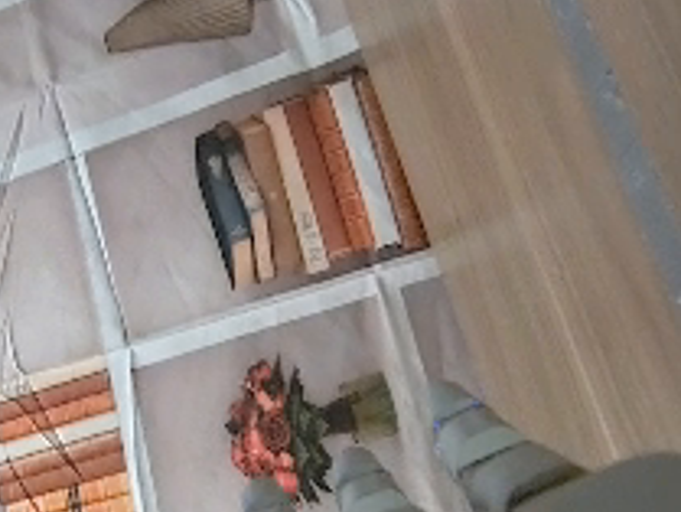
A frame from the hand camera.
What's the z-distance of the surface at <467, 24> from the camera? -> Close to 14.3 inches.
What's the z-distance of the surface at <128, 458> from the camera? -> Close to 19.2 inches.
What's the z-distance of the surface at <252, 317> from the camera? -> Close to 20.5 inches.
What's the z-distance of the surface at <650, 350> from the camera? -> Close to 11.0 inches.
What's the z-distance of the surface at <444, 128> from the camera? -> Close to 17.1 inches.
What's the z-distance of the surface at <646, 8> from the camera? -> Close to 9.2 inches.
